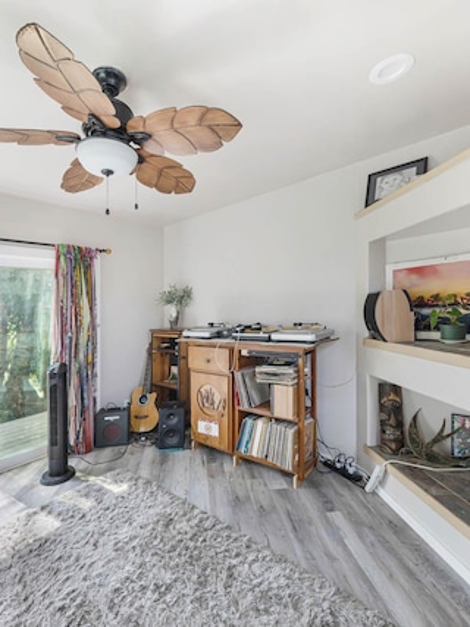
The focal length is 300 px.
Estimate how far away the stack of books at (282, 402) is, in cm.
213.1
